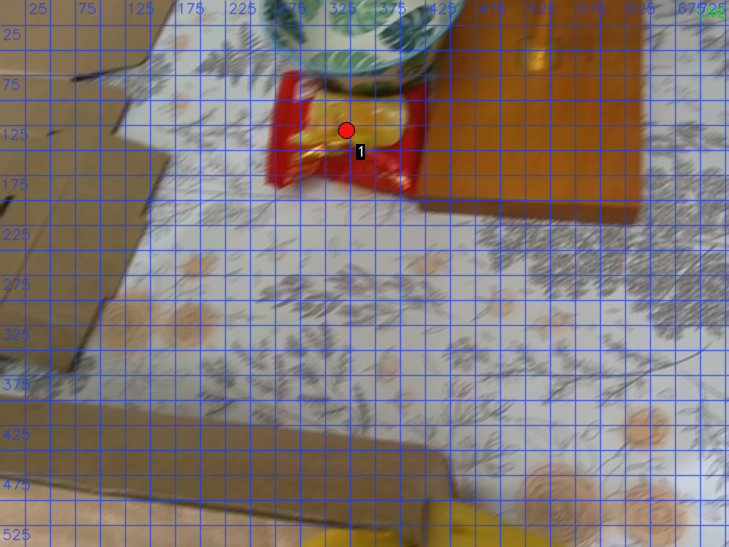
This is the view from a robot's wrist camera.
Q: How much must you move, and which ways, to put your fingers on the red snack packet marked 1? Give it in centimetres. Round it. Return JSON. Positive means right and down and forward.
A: {"right_cm": -4, "down_cm": -3, "forward_cm": 27}
